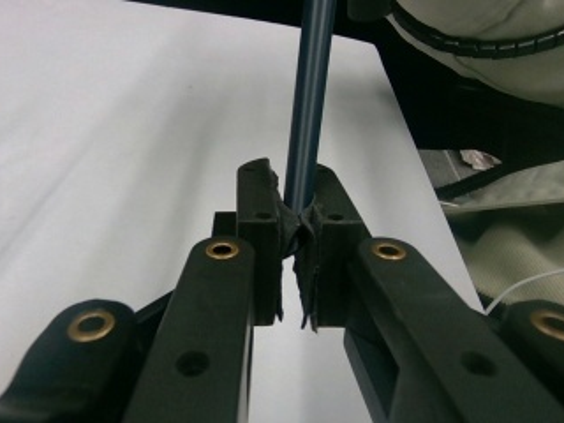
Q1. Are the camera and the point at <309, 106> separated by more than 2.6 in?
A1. Yes.

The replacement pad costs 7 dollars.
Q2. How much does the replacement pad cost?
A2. 7 dollars

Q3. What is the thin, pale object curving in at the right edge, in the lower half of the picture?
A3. It is a thin white cord or cable.

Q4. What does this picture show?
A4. A black robotic gripper is holding or closing around a dark blue rod above a white surface.

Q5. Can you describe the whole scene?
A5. Two black gripper fingers with worn, ragged pads meet around a dark, shiny rod that extends up out of the top of the view. Below is a plain white surface with soft shadows. On the right, past its edge, are dark areas, beige material and a thin white cord.

